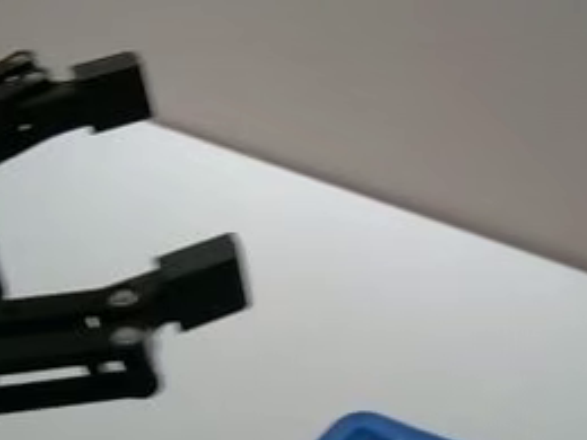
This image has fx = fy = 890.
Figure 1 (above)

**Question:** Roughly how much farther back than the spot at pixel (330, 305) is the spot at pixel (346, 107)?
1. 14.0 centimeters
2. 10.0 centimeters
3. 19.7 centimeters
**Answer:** 2

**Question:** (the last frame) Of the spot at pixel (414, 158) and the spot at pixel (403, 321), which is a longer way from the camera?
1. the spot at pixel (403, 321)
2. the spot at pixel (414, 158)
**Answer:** 2

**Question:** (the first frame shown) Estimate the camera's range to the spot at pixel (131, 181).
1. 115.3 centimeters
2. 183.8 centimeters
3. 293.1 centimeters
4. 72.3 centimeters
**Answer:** 4

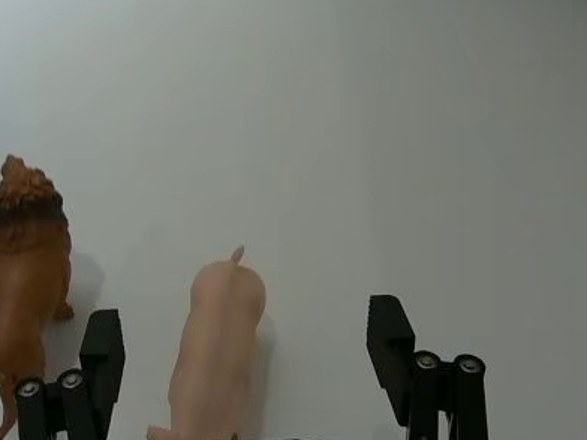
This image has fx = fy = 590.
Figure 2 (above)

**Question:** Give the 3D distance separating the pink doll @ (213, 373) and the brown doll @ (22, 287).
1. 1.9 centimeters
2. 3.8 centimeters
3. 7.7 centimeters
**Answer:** 3

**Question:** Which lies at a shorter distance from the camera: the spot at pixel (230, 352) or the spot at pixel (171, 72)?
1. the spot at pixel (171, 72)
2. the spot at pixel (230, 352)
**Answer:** 2

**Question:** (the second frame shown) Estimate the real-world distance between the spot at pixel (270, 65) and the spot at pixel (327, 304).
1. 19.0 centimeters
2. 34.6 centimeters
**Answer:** 1

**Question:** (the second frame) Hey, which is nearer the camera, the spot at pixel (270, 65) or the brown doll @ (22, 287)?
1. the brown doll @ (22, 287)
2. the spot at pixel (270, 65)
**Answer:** 1

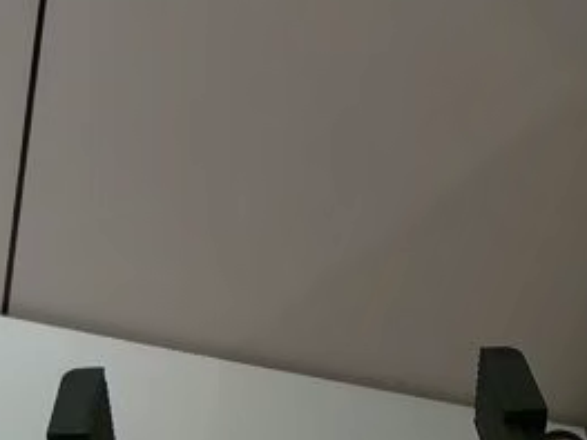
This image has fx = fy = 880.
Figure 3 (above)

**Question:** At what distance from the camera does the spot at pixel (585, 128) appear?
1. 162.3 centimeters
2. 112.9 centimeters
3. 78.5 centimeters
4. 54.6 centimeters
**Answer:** 4

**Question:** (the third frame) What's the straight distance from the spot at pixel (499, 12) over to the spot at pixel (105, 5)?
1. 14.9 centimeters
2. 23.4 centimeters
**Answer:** 2

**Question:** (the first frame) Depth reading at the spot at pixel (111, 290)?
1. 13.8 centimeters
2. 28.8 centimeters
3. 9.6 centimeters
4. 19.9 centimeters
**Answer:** 4

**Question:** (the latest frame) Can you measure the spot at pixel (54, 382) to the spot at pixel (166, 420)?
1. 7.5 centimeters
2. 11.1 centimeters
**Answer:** 1

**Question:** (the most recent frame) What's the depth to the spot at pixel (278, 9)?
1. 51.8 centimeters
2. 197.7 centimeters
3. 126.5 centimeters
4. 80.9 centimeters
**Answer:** 1

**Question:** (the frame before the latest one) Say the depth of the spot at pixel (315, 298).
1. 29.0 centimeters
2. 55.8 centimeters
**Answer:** 1

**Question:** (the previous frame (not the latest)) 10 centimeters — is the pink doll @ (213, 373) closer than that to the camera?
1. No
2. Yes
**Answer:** 1

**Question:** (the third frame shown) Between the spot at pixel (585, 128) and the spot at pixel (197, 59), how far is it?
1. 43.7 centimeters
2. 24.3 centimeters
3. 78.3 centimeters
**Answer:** 2

